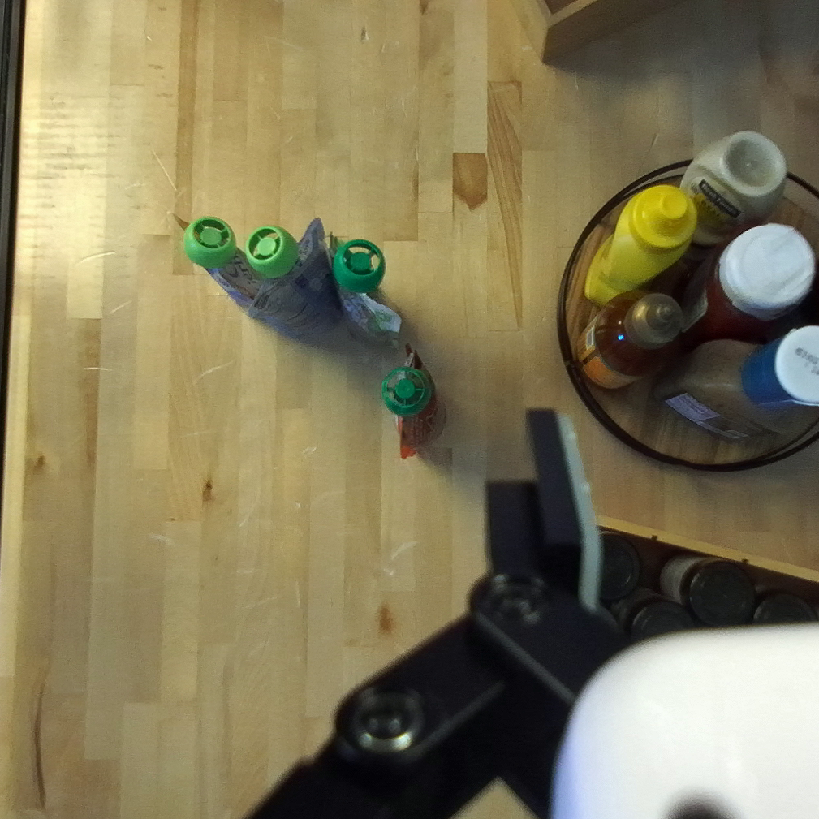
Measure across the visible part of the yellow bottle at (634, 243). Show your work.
Actual span ≈ 4.2 cm
Endpoints: (613, 231), (669, 265)
Span in pixels = sqrt((669 - 613)^2 + (265 - 231)^2) = 66 px
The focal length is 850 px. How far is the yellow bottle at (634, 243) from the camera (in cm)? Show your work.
Distance = focal length * actual span / span in pixels = 850 * 4.2 / 66 = 54.1 cm
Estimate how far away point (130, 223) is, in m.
0.692
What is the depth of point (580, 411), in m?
0.682
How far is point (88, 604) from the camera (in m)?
0.668
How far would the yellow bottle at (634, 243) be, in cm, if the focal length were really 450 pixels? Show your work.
Distance = focal length * actual span / span in pixels = 450 * 4.2 / 66 = 28.6 cm
